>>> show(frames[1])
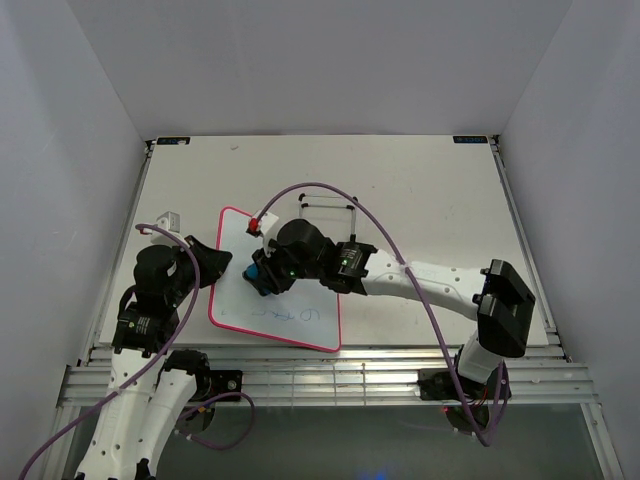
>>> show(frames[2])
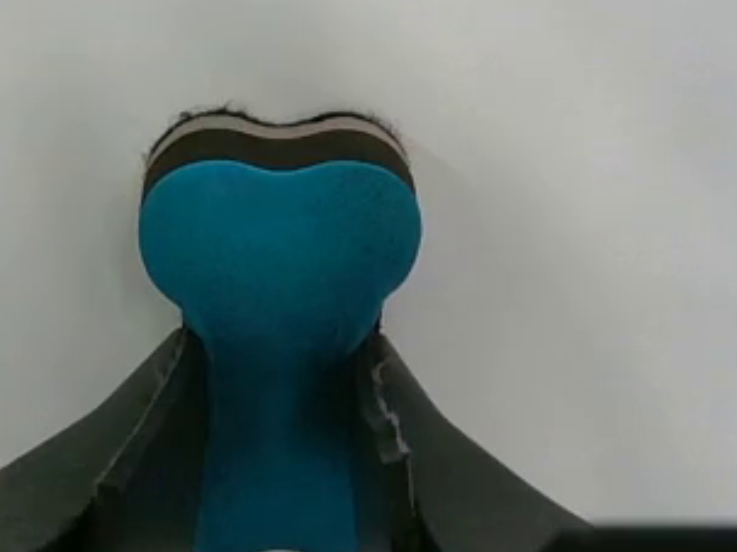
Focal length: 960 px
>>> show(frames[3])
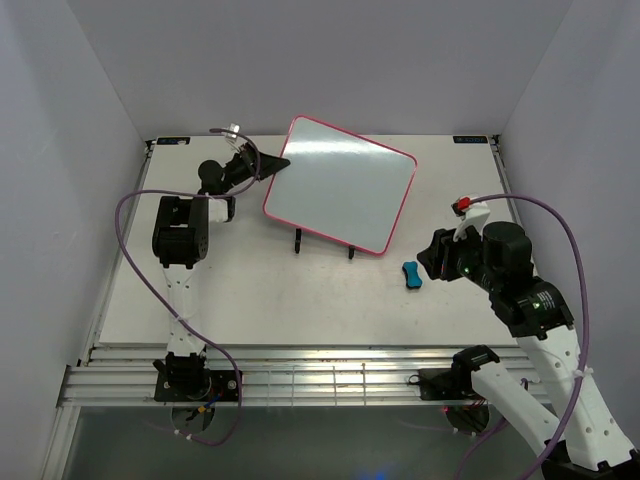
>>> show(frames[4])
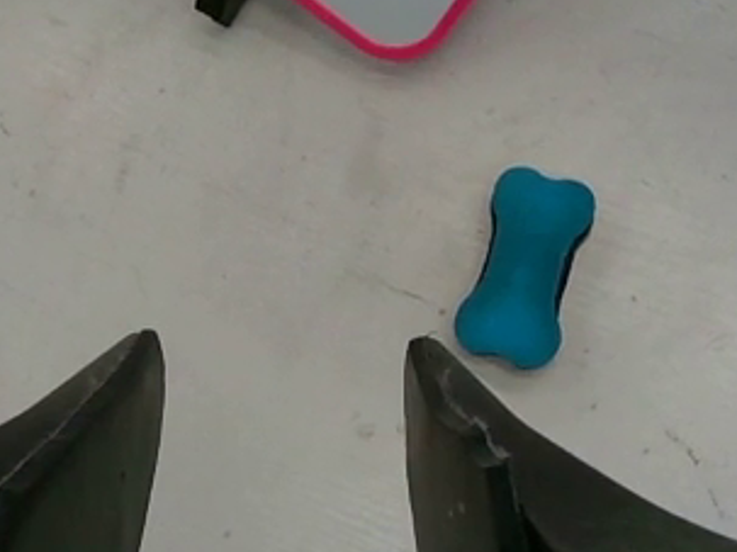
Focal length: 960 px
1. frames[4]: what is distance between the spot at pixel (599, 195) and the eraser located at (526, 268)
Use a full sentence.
As the crow flies, the spot at pixel (599, 195) to the eraser located at (526, 268) is 4.8 centimeters.
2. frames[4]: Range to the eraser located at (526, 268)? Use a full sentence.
The eraser located at (526, 268) is at a depth of 35.4 centimeters.
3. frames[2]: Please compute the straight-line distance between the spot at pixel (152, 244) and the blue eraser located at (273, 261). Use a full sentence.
The spot at pixel (152, 244) and the blue eraser located at (273, 261) sit about 1.6 centimeters from each other.
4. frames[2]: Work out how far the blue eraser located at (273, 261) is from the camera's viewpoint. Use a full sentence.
Seen from the camera, the blue eraser located at (273, 261) lies at a depth of 12.7 centimeters.
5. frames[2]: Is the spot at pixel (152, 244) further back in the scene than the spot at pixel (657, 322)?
Nope.
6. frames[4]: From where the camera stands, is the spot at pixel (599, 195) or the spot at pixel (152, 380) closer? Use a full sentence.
Of the spot at pixel (599, 195) and the spot at pixel (152, 380), the lower depth value goes to the spot at pixel (152, 380).
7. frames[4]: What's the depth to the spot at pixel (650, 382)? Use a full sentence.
In camera coordinates, the spot at pixel (650, 382) has a depth of 36.4 centimeters.
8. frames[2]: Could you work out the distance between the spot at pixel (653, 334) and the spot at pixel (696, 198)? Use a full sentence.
Measured in 3D, the distance from the spot at pixel (653, 334) to the spot at pixel (696, 198) is 2.4 centimeters.
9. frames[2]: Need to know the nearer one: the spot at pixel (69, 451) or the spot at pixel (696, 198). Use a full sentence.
Of the two, the spot at pixel (69, 451) and the spot at pixel (696, 198), the one nearest the camera is the spot at pixel (69, 451).
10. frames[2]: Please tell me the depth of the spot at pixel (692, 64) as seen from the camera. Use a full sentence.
The spot at pixel (692, 64) has a depth from the camera of 13.9 centimeters.
